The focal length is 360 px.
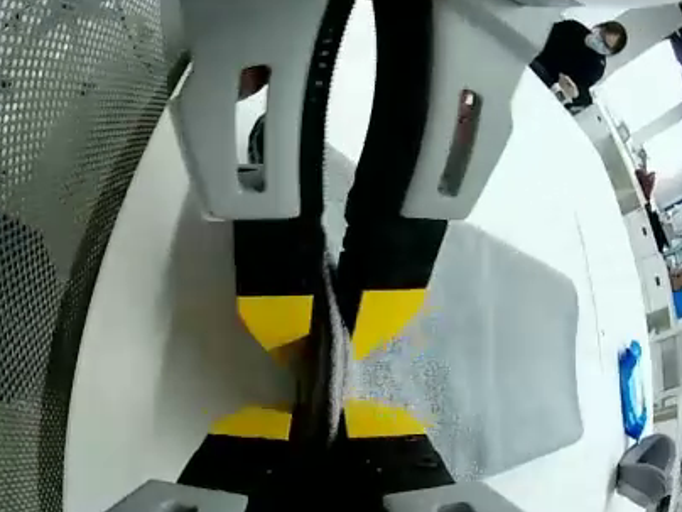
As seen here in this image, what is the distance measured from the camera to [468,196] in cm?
9.0

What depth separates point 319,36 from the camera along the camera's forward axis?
63mm

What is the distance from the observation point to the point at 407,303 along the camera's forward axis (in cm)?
10.9

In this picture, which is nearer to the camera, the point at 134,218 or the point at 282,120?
the point at 282,120

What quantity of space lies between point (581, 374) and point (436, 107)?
1.360 ft

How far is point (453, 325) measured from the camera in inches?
8.76

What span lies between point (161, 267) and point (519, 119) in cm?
53.1

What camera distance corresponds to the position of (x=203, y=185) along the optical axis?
0.073 m

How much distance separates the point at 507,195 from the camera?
0.339 metres

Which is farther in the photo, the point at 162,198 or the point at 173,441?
the point at 162,198

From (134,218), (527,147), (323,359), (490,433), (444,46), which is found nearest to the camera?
(444,46)

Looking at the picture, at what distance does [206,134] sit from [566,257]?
461mm

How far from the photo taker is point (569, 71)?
1.619 m

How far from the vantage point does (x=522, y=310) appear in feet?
0.931

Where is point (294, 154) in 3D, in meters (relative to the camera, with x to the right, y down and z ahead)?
(-0.010, -0.021, 0.073)

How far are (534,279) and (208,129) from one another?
0.335 m

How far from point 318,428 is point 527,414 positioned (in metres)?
0.237

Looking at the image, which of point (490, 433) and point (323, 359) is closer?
point (323, 359)

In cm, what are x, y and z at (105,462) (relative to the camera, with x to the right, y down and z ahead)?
(-8.8, 8.2, 9.8)

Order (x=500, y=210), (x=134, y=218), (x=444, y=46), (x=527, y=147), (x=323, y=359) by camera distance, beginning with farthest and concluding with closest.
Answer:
1. (x=527, y=147)
2. (x=500, y=210)
3. (x=134, y=218)
4. (x=323, y=359)
5. (x=444, y=46)

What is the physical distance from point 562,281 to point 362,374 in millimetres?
319

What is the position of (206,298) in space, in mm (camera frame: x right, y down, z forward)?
(-57, 19, 145)

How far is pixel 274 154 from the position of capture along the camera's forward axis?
0.236ft
